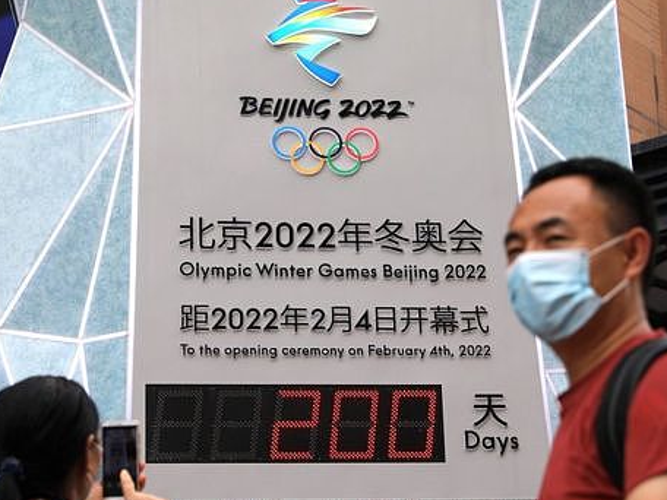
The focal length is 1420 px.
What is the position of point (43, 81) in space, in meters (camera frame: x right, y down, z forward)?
(-1.61, -0.94, 7.90)

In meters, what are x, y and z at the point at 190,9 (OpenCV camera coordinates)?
(-0.80, -1.35, 7.95)

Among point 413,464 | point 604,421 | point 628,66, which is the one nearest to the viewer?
point 604,421

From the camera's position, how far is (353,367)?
7.49 meters

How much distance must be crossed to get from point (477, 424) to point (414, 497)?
0.52 meters

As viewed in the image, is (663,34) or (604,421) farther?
(663,34)

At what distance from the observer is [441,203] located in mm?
7749

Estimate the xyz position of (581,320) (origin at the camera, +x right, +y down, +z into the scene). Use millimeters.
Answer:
(430, 123, 2460)

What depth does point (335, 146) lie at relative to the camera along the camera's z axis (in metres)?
7.85

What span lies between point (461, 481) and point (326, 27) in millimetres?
2631

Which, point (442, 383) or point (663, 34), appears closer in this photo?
point (442, 383)

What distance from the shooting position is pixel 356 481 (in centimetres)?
728

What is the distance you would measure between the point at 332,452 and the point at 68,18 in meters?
2.86

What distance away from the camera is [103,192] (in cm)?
765

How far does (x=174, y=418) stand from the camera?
7246 mm

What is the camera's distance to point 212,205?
7645mm

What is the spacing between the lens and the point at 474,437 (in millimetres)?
7415

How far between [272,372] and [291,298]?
16.5 inches

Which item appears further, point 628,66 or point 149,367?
point 628,66

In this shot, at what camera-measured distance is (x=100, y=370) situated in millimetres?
7358

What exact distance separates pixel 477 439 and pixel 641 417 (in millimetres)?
5368

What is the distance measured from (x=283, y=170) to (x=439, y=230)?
3.00 ft

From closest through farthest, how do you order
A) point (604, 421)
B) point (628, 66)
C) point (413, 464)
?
1. point (604, 421)
2. point (413, 464)
3. point (628, 66)
